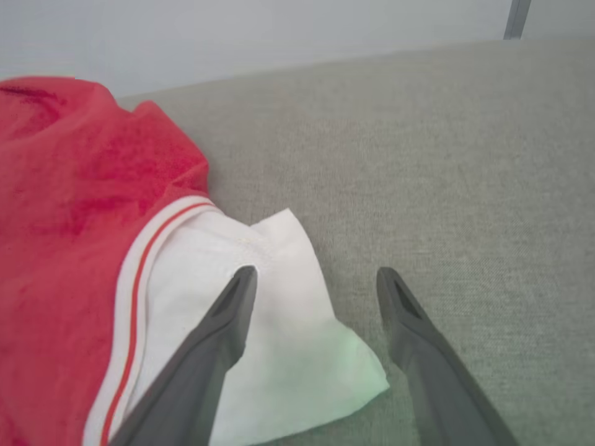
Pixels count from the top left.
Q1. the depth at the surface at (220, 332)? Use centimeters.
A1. Approximately 8.0 cm.

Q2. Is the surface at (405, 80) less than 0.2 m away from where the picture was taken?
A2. No.

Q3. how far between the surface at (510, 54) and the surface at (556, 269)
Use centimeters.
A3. Approximately 21.9 cm.

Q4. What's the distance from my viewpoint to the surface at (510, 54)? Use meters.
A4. Approximately 0.258 m.

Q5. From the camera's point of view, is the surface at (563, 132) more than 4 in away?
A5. Yes.

